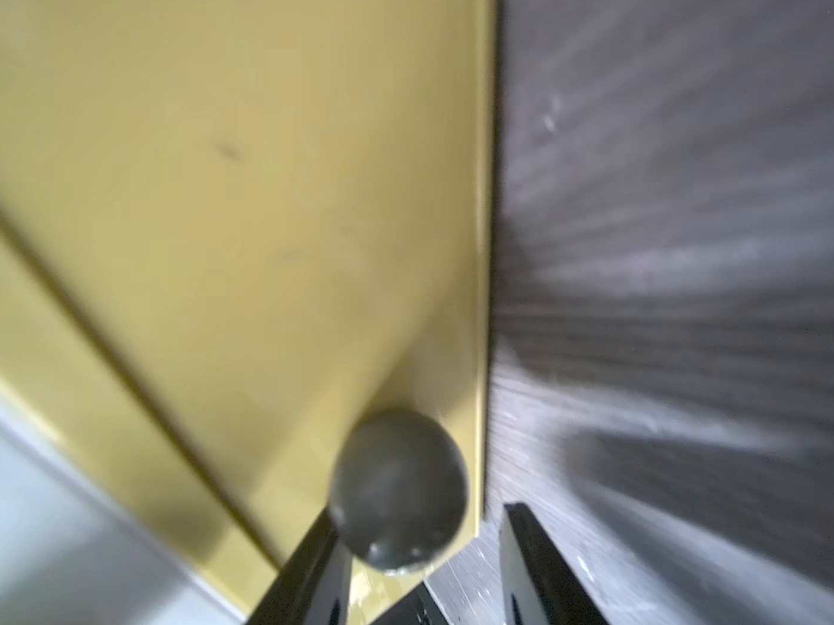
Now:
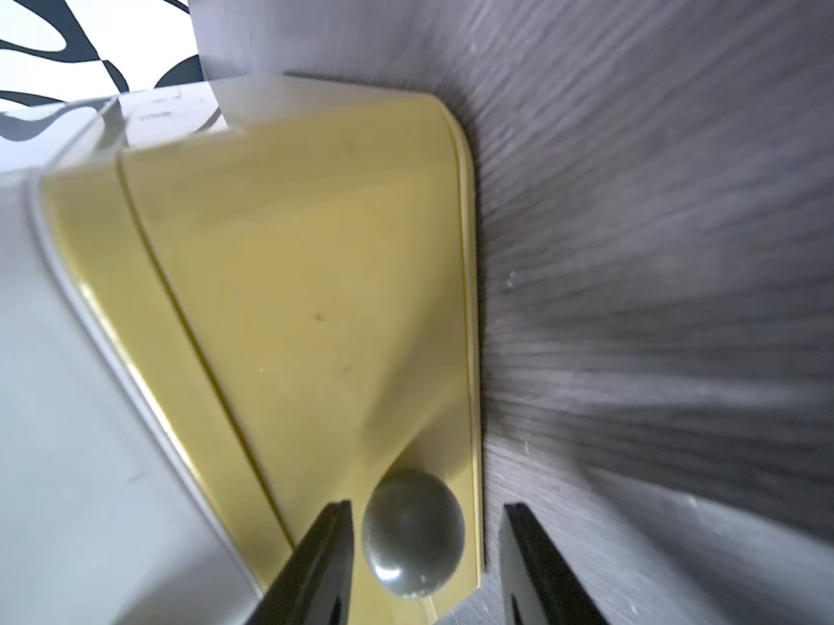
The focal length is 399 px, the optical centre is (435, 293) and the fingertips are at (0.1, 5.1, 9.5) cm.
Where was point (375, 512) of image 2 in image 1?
[350, 460]
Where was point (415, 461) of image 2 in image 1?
[402, 398]
